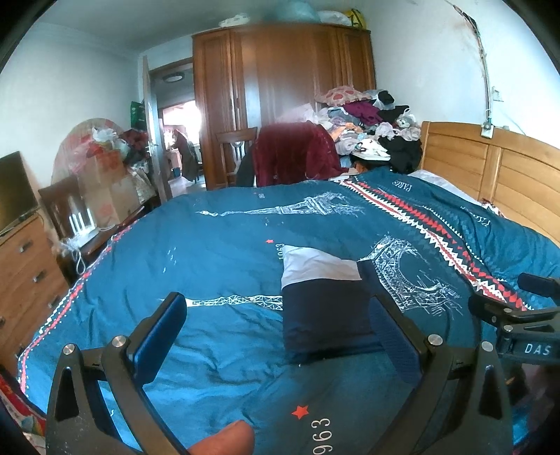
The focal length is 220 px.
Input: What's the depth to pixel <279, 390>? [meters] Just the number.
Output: 0.29
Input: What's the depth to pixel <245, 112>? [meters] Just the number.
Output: 1.95
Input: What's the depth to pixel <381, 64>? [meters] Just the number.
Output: 1.56
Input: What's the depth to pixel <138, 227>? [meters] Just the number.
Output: 0.88
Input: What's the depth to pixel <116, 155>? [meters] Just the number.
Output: 1.43
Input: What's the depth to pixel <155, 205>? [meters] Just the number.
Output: 2.18
